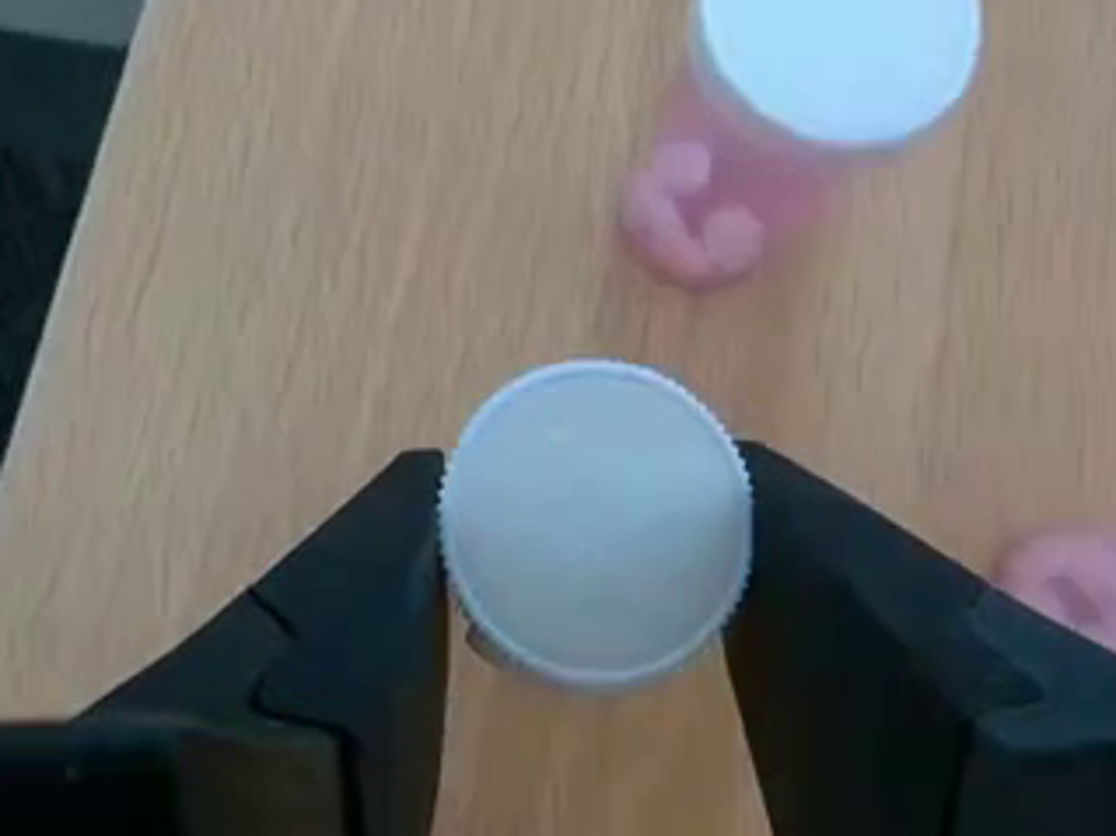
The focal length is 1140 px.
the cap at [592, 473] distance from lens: 0.090 m.
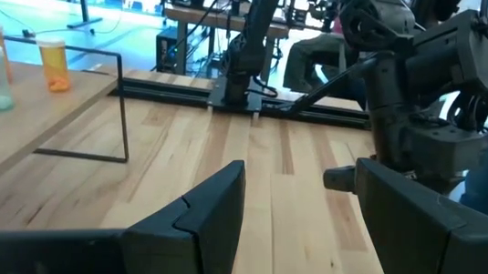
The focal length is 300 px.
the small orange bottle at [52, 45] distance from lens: 0.328 m.
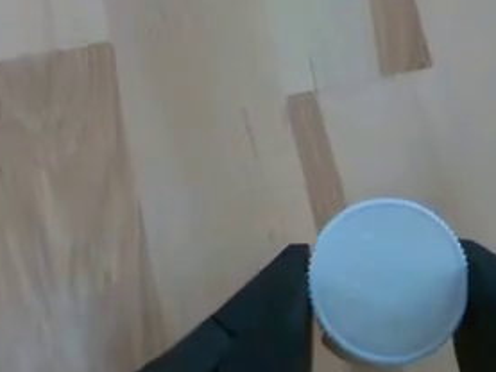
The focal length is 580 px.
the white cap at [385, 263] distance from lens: 0.094 m.
